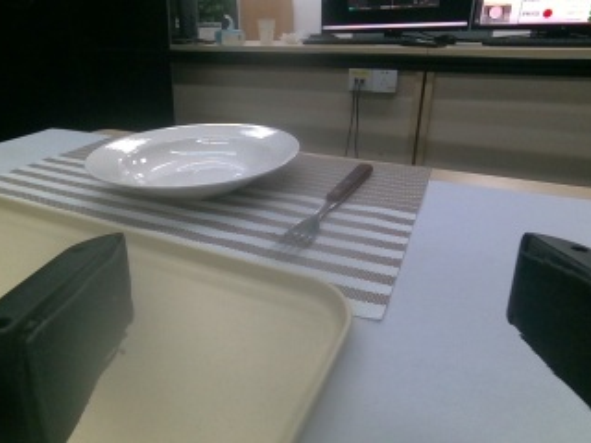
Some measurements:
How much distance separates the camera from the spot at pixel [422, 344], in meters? approx. 0.208 meters
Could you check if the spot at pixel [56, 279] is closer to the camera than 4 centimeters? no
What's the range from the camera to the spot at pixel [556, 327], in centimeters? approx. 7.8 centimeters
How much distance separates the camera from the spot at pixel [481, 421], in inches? approx. 6.6 inches
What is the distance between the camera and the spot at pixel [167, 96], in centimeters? approx. 138.2 centimeters
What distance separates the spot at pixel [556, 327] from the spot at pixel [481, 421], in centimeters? approx. 11.3 centimeters
